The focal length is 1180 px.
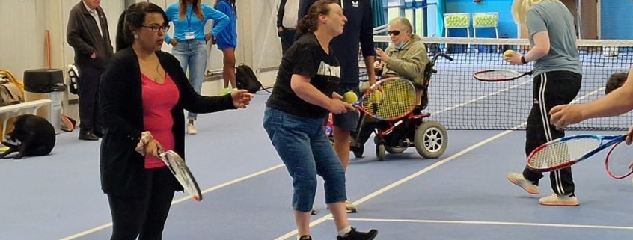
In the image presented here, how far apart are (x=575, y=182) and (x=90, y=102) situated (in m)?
5.70

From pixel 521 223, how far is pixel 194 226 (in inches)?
77.0

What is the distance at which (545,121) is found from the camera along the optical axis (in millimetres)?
7387

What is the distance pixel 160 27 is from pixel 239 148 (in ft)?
20.3

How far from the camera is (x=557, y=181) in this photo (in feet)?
24.5

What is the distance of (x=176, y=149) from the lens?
501 cm

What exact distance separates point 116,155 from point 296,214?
1.58m

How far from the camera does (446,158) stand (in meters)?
9.87

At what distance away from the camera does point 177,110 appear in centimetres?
500

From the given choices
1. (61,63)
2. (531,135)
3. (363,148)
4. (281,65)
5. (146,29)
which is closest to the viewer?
(146,29)

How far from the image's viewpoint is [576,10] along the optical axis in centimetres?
2633

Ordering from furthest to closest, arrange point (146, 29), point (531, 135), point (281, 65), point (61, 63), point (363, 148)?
point (61, 63) > point (363, 148) > point (531, 135) > point (281, 65) > point (146, 29)

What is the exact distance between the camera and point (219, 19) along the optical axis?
13.3 m

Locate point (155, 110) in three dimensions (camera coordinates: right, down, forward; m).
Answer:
(-0.66, -0.04, 4.88)

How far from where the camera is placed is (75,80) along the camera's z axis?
12.7 meters

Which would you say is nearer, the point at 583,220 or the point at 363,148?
the point at 583,220

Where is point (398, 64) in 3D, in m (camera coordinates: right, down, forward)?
(0.65, -0.44, 9.42)

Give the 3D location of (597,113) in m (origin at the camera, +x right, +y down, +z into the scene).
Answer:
(0.95, -0.02, 3.94)

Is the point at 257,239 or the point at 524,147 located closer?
the point at 257,239

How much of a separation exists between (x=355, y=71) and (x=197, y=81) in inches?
240

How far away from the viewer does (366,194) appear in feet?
26.9

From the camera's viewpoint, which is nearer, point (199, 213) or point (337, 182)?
point (337, 182)

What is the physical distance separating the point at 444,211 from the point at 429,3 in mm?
21725
